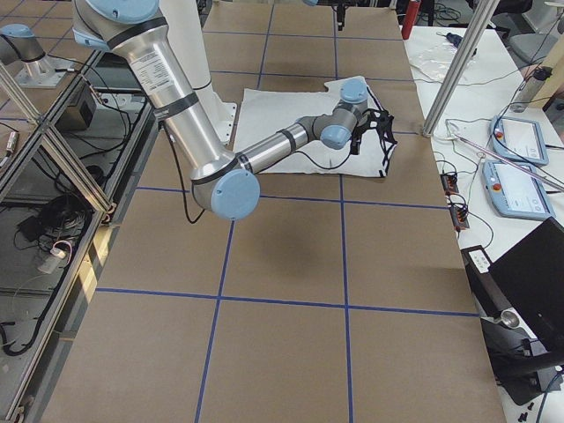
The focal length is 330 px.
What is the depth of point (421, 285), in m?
1.046
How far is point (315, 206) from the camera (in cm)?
122.1
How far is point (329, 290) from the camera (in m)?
1.035
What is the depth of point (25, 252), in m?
1.918
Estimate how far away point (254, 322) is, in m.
0.976
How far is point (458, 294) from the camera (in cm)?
102.8
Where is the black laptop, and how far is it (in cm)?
(519, 295), 93.3 cm
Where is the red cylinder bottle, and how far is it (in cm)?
(411, 14), 199.8 cm
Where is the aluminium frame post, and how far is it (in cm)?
(459, 65), 115.8 cm
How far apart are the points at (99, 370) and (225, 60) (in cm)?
154.1
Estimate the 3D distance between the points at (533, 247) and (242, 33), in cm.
181.5
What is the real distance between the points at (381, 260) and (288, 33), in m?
1.513
